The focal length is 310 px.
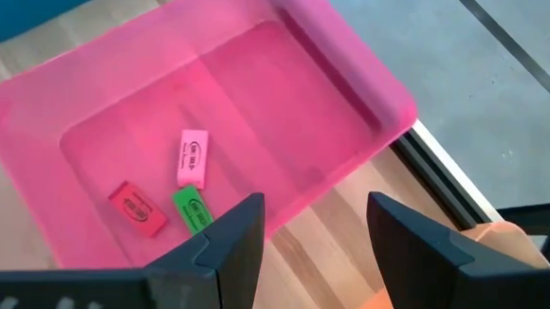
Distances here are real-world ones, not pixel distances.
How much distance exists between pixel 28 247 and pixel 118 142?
0.334 feet

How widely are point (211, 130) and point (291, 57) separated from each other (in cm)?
10.8

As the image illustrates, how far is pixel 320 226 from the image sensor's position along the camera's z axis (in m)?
0.264

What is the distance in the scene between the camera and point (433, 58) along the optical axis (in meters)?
1.351

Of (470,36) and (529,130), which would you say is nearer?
(529,130)

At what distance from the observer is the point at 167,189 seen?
0.264 m

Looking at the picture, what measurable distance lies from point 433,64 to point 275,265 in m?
1.393

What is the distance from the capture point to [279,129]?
0.937 ft

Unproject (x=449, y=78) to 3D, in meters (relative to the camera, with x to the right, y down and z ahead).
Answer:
(0.780, -0.342, 1.327)

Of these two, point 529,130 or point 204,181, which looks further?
point 529,130

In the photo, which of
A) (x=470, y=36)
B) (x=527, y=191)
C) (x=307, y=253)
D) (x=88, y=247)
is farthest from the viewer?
(x=470, y=36)

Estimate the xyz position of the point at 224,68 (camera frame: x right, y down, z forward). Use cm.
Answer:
(-4.8, -8.3, 29.8)

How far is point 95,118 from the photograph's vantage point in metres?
0.276

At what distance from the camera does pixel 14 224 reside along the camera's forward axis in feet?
0.816

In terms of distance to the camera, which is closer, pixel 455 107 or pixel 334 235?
pixel 334 235

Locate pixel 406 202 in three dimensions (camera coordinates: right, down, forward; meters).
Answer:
(0.120, 0.044, 0.275)

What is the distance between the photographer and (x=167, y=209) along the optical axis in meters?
0.260

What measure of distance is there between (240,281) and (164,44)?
0.807ft

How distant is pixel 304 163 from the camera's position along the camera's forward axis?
0.278m

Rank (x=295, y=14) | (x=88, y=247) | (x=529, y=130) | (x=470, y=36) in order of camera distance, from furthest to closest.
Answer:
(x=470, y=36) → (x=529, y=130) → (x=295, y=14) → (x=88, y=247)

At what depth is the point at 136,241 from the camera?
0.252m

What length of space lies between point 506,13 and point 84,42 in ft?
6.145

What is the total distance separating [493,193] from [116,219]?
54.53 inches
